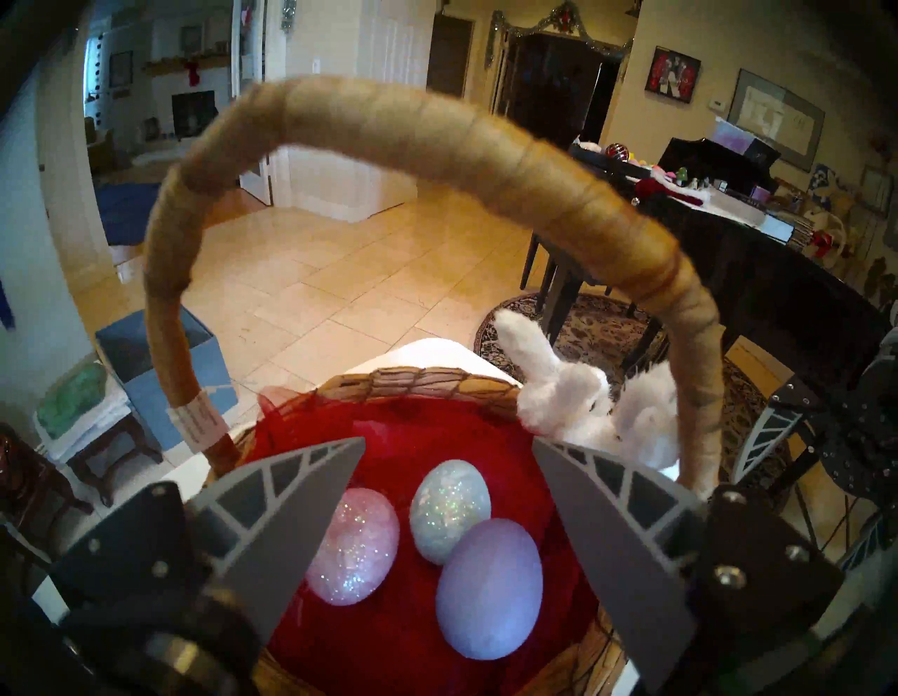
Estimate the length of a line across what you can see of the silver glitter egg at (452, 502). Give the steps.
True span ≈ 4.4 cm
Edge pixels: (414, 541), (480, 474)
Apparent span = √((480 − 414)² + (541 − 474)²) = 94 px
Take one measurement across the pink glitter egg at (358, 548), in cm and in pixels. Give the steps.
True span ≈ 4.9 cm
Edge pixels: (332, 605), (383, 495)
Apparent span = √((383 − 332)² + (605 − 495)²) = 121 px
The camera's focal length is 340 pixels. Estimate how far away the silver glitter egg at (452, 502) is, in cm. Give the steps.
Depth = focal length × true span ÷ apparent span = 340 × 4.4 ÷ 94 = 15.9 cm
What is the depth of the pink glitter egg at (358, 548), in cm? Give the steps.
Depth = focal length × true span ÷ apparent span = 340 × 4.9 ÷ 121 = 13.8 cm
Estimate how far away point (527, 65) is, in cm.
361.0
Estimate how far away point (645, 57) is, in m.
1.92
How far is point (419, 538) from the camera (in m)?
0.15
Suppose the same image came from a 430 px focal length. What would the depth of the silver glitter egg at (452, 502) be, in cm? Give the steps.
Depth = focal length × true span ÷ apparent span = 430 × 4.4 ÷ 94 = 20.1 cm
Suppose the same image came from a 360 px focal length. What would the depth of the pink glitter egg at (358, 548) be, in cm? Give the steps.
Depth = focal length × true span ÷ apparent span = 360 × 4.9 ÷ 121 = 14.6 cm
